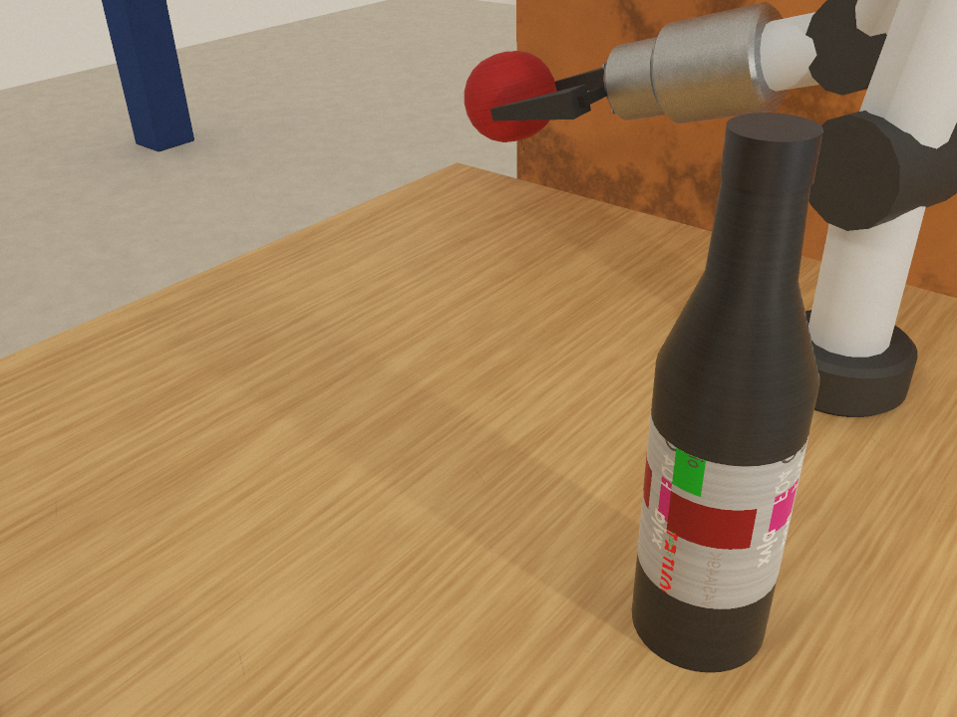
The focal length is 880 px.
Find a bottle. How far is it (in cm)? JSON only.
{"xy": [731, 411], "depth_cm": 30.9}
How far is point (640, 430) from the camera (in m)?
0.529
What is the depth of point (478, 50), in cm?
470.9
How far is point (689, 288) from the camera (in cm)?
67.9
